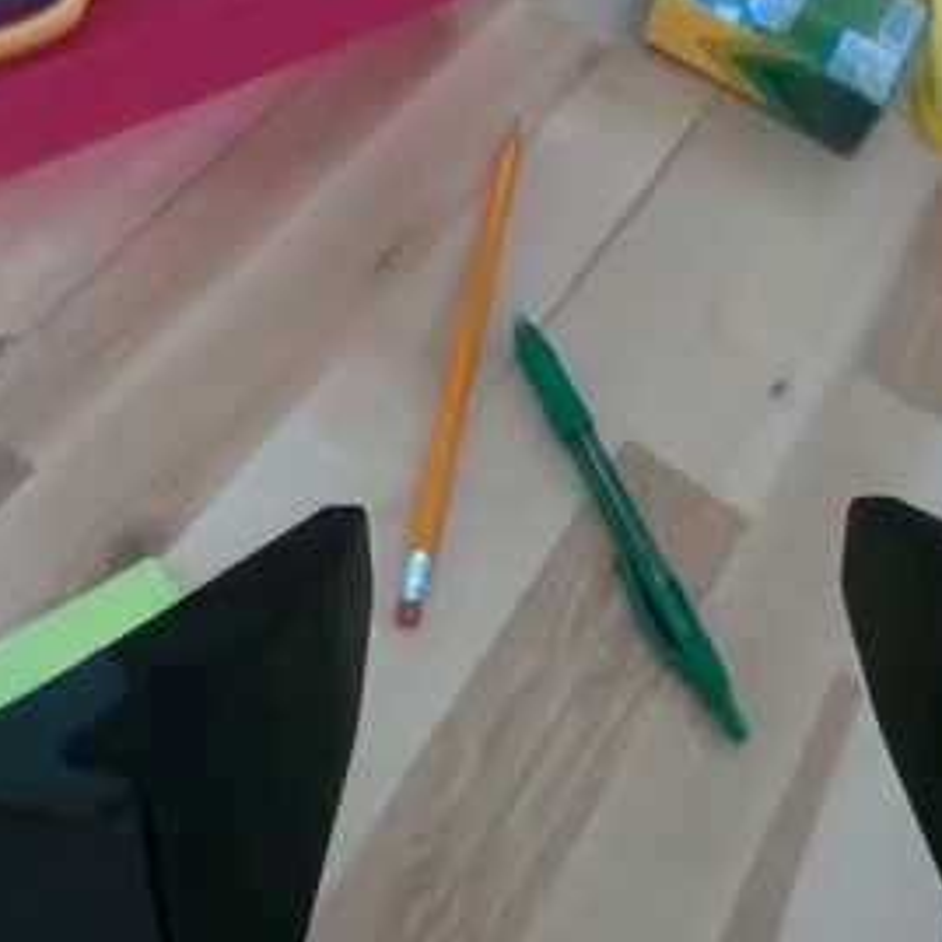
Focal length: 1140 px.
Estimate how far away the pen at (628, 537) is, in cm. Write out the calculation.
Physical span ≈ 14.2 cm
Opposite edges: (518, 317), (728, 737)
Apparent span = √((728 − 518)² + (737 − 317)²) = 470 px
Depth = focal length × physical span / apparent span = 1140 × 14.2 / 470 = 34.4 cm
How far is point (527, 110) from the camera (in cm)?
42.8
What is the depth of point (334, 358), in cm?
35.8
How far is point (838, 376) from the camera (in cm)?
39.6
